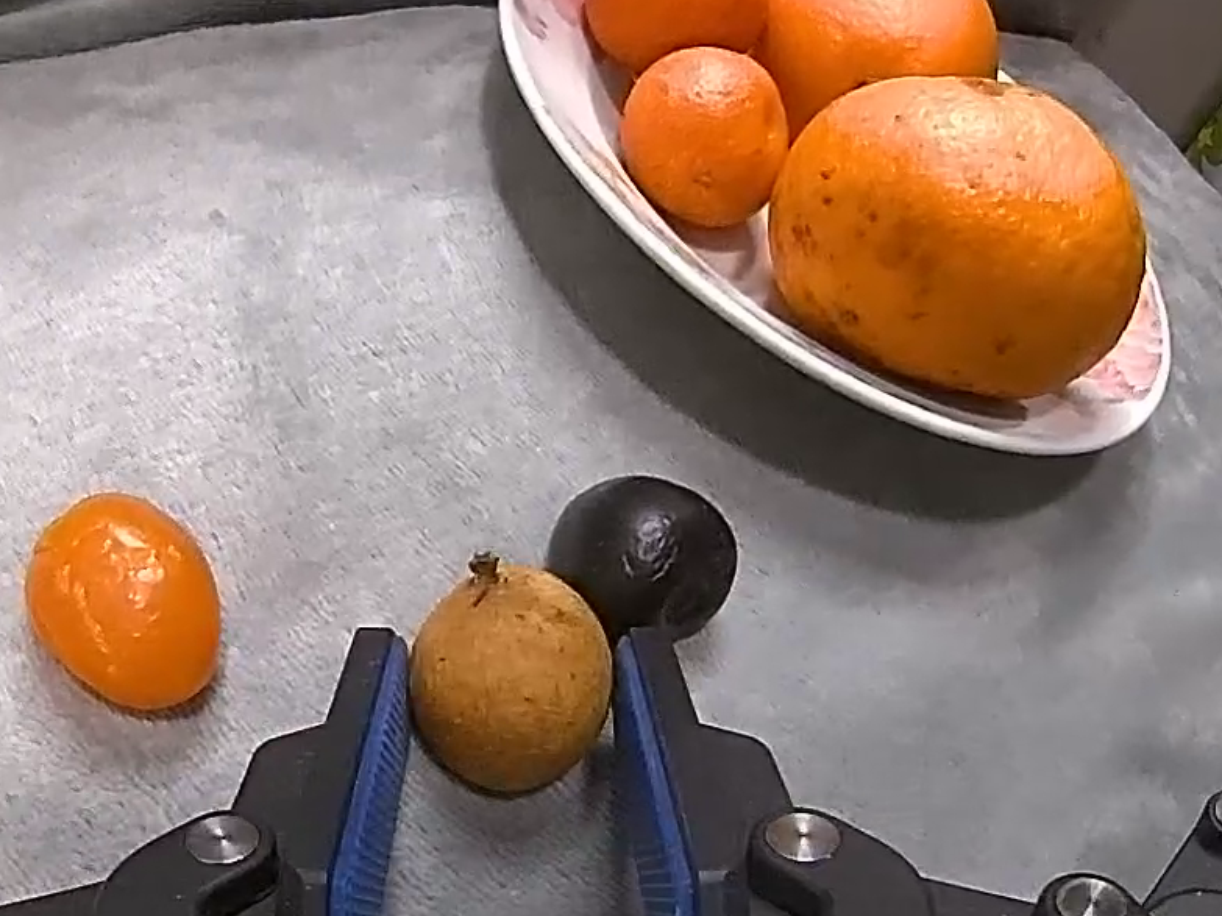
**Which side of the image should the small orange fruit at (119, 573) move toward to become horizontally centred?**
right

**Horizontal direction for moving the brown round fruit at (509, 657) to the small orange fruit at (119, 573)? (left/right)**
left

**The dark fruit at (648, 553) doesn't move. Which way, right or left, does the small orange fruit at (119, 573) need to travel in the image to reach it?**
right

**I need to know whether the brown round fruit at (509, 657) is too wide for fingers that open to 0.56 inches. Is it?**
yes

